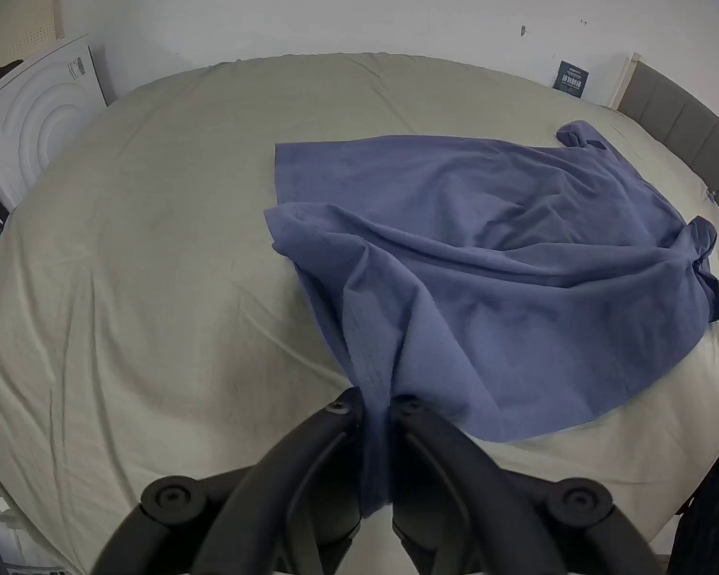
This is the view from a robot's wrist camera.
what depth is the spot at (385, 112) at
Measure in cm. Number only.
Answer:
35.1
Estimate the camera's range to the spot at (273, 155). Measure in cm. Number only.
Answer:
27.9
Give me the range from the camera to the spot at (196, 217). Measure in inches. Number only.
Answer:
9.0
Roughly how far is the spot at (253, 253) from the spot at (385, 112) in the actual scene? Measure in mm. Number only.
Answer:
300
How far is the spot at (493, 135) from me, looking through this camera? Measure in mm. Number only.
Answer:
332
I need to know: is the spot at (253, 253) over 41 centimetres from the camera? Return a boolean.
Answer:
False
